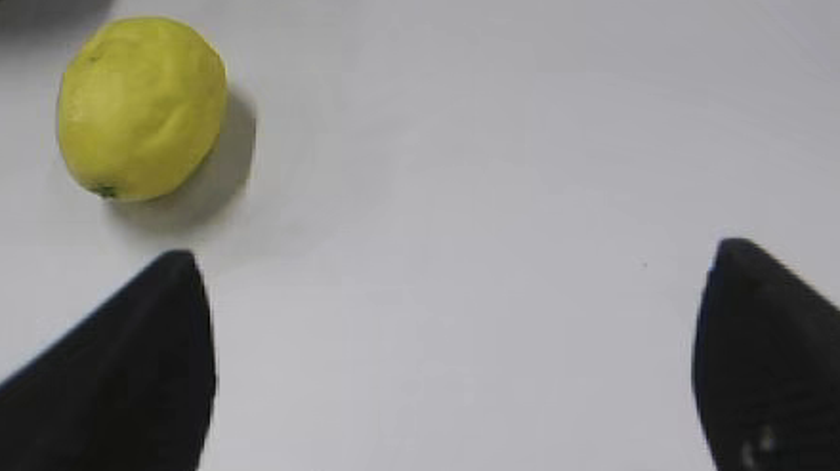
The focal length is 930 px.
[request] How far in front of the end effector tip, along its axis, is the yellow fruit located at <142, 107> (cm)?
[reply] Roughly 24.9 centimeters.
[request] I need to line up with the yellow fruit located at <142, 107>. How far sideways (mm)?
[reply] Best guess: 122 millimeters left.
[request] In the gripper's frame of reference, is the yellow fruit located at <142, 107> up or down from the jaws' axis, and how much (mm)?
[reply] Move the gripper 74 millimeters down.
